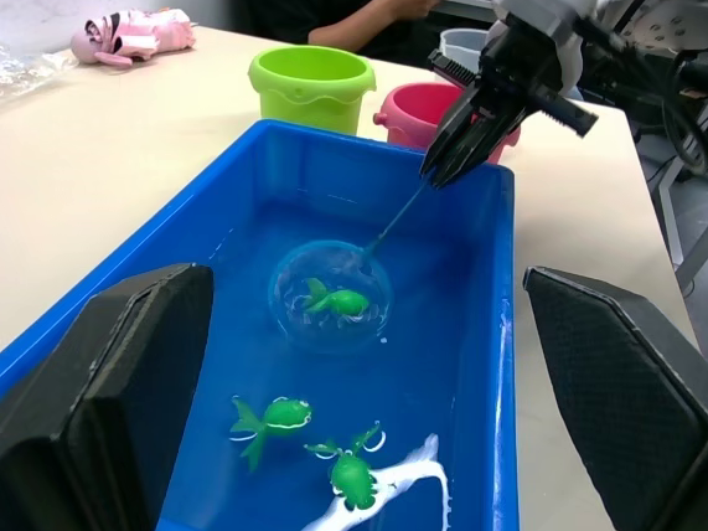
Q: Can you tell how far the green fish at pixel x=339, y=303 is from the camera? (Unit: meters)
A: 0.282 meters
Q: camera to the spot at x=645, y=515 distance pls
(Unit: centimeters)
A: 6.5 centimeters
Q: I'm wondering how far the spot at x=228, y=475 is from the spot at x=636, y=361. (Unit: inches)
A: 7.5 inches
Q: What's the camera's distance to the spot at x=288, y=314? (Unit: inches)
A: 11.2 inches
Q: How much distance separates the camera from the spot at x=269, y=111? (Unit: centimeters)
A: 42.8 centimeters
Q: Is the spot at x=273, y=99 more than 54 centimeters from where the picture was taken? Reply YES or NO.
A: NO
